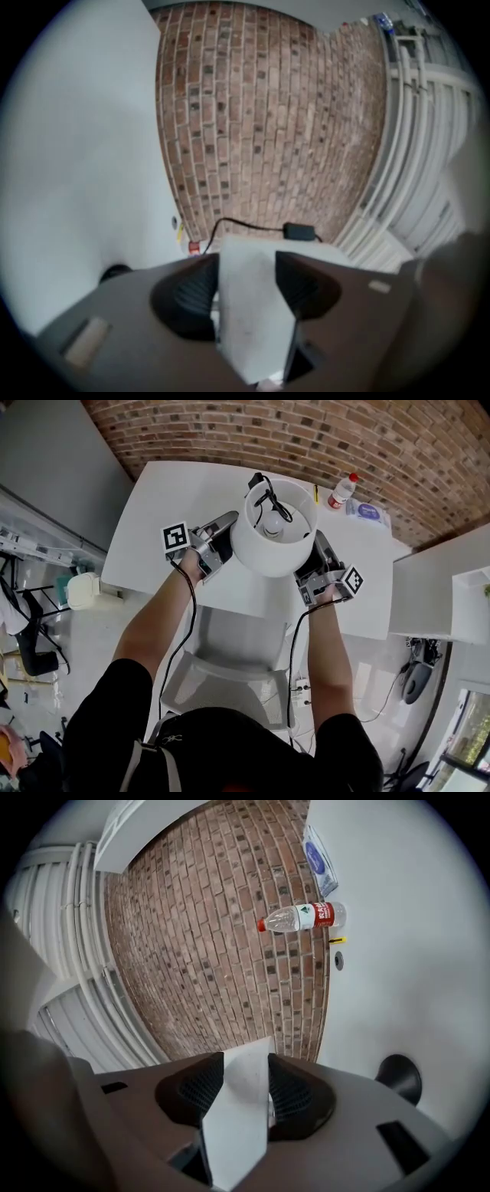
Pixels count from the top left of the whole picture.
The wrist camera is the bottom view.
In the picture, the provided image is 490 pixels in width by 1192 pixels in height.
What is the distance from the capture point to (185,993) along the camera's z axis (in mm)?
761

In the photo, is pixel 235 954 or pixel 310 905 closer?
pixel 310 905

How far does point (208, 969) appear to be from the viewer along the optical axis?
2.098ft

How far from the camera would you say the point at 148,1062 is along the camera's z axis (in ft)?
3.473

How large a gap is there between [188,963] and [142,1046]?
4.119 ft

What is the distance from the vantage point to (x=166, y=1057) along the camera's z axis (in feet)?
4.551

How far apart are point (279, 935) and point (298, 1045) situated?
707mm

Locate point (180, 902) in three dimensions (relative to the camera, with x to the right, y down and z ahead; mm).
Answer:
(-361, -527, 491)

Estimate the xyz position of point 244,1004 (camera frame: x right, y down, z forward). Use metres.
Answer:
(-0.010, 0.051, 0.689)

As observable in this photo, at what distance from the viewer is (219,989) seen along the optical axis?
2.238 ft

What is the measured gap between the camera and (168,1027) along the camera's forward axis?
39.56 inches

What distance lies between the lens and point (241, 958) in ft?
1.868

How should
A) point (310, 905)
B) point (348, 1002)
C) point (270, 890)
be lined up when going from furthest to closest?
point (270, 890) → point (348, 1002) → point (310, 905)

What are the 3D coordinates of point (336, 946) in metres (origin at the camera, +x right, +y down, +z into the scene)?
(0.279, -0.153, 0.285)

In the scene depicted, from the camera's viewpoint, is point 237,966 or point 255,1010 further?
point 255,1010

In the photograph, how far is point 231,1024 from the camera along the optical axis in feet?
2.555

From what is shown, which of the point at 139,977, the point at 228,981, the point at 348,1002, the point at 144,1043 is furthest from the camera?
the point at 144,1043

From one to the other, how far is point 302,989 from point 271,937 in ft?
0.981

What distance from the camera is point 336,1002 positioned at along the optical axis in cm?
34.4

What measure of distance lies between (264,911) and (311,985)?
0.423 meters

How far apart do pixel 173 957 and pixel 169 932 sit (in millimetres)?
156

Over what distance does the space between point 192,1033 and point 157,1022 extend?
0.474 metres

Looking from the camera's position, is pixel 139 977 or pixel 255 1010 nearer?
pixel 255 1010
